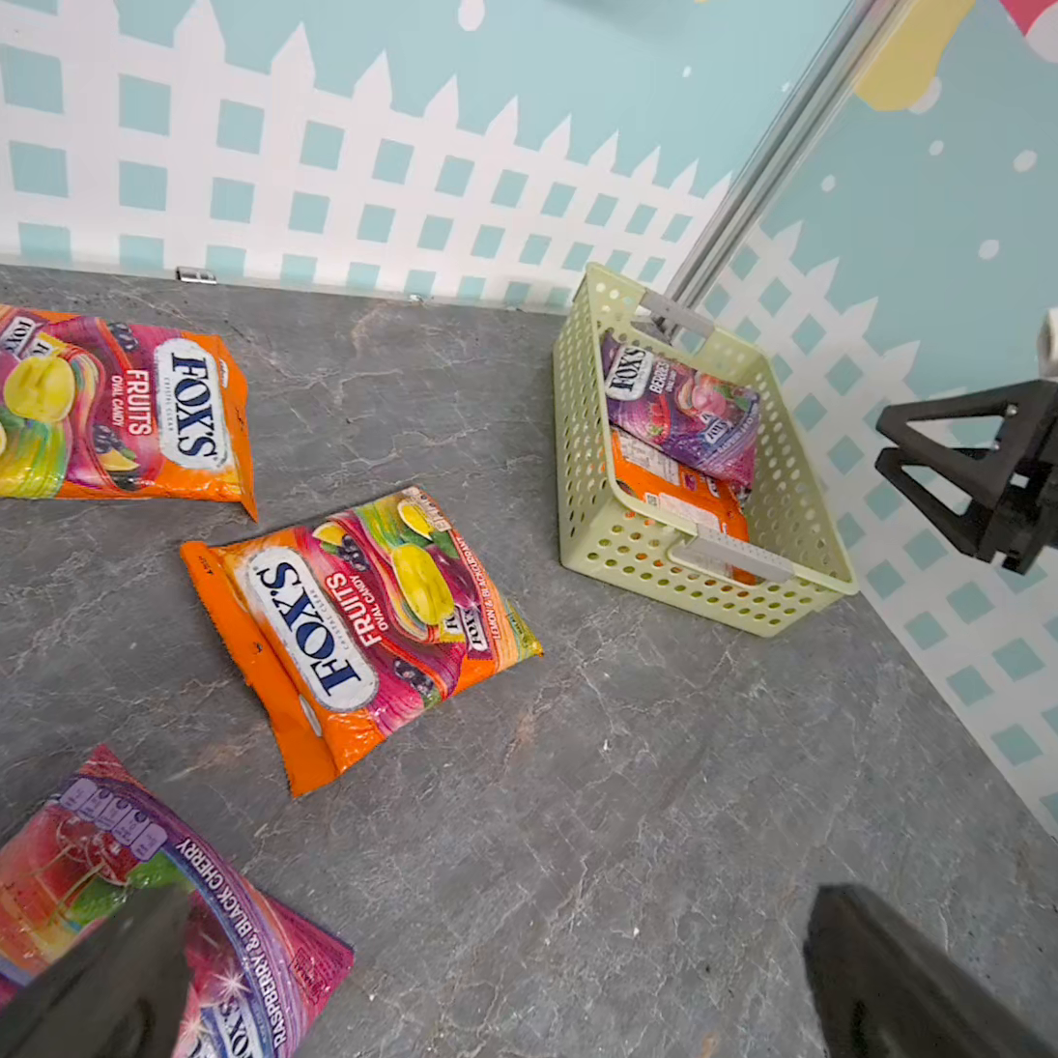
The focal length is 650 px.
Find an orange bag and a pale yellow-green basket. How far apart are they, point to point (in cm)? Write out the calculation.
Orange bag: pixel (361, 617), depth: about 35.4 cm
Pale yellow-green basket: pixel (626, 541), depth: about 43.6 cm
Offset across the image: about 16.7 cm
Depth offset = 43.6 - 35.4 = 8.2 cm
Total distance = sqrt(offset across the image^2 + depth offset^2) = sqrt(16.7^2 + 8.2^2) = 18.6 cm
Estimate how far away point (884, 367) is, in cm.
65.9
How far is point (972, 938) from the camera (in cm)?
42.9
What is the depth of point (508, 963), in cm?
30.1
